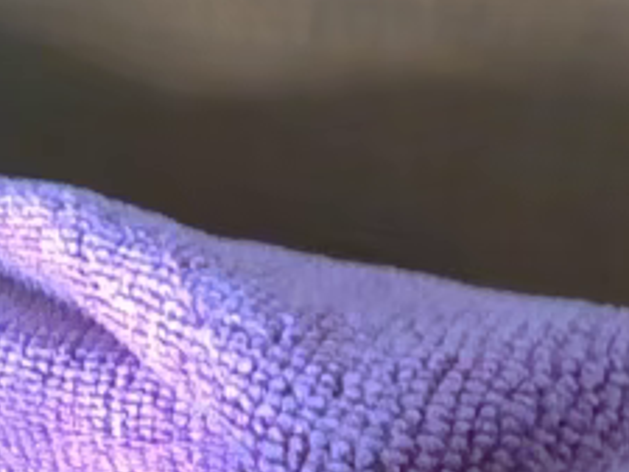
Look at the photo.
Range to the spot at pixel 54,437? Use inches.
about 5.1 inches
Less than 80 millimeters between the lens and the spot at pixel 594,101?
nope
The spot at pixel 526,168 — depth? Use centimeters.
about 16.3 centimeters
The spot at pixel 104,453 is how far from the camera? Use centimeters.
about 13.0 centimeters
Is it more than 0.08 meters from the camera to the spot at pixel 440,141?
yep
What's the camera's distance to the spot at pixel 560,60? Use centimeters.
about 16.4 centimeters
